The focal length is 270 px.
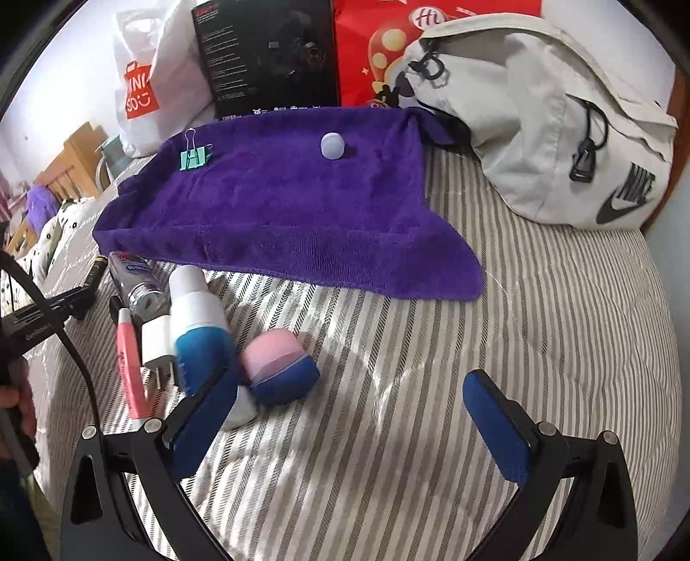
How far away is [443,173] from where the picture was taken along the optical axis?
0.758 ft

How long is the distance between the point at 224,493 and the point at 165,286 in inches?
6.35

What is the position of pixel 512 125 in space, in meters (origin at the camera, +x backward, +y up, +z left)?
(-0.150, 0.134, -0.129)

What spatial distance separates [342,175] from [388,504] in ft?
0.807

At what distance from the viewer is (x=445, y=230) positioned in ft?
0.471

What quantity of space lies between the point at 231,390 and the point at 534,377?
16.5 cm

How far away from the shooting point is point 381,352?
144 millimetres

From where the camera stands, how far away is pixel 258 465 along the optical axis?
0.373 feet

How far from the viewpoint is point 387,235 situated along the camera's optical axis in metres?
0.139

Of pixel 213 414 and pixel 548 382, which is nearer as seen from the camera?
pixel 213 414

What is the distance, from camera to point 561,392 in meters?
0.120

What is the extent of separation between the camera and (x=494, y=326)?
0.485ft

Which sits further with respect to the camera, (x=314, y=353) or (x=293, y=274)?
(x=293, y=274)

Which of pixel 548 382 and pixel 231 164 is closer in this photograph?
pixel 548 382

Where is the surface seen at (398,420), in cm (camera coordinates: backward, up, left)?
(-12.5, -6.5, -2.5)

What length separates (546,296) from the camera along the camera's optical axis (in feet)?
0.512

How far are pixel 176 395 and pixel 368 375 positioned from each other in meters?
0.123

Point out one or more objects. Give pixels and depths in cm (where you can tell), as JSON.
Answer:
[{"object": "white charger", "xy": [157, 345], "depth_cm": 12.7}, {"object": "grey backpack", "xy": [560, 129]}, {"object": "pink tube", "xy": [129, 366], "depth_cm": 12.0}]
